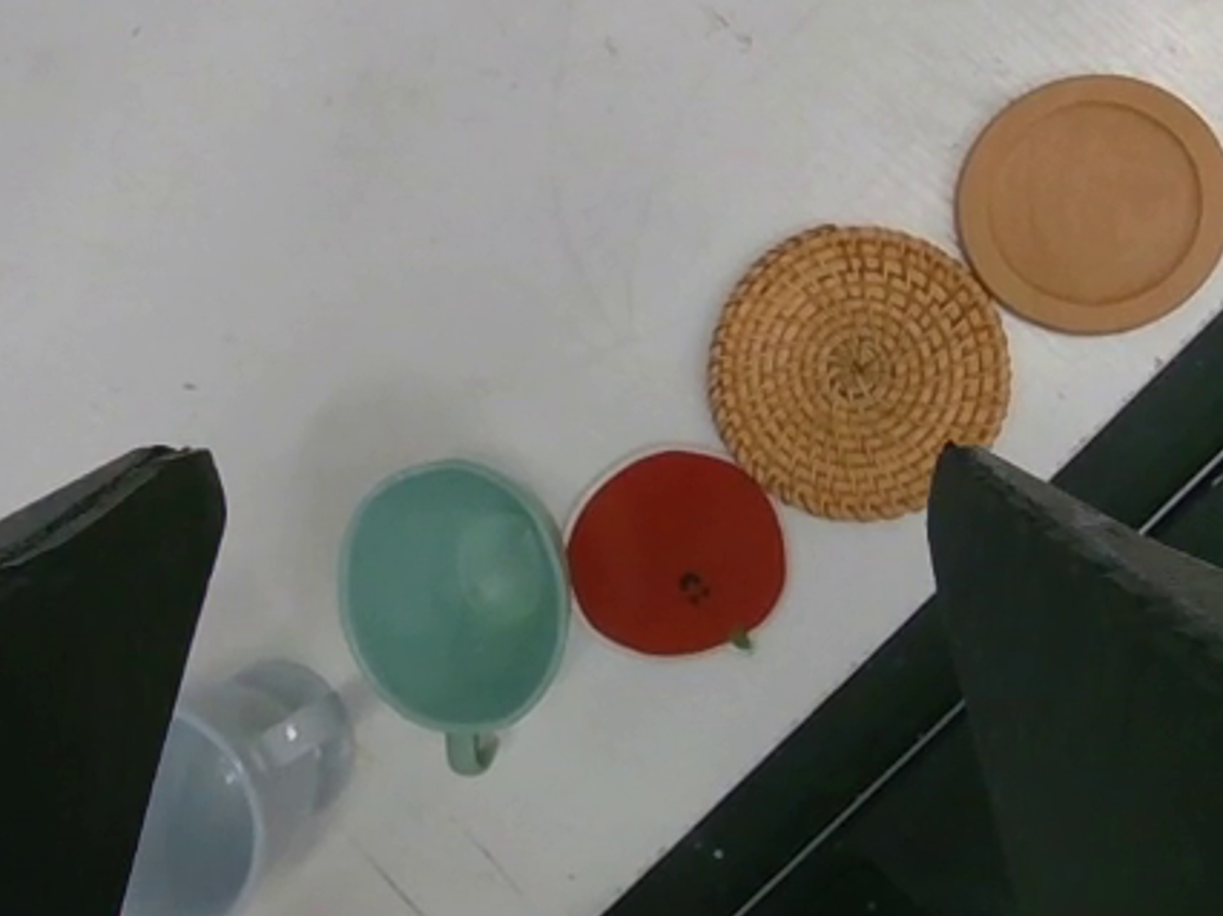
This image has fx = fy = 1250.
For the tan coaster seen at (x=859, y=348) to get to the mint green cup, it must be dragged across the image to the left.
The way the tan coaster seen at (x=859, y=348) must go, vertically in the frame, to land at the mint green cup is down.
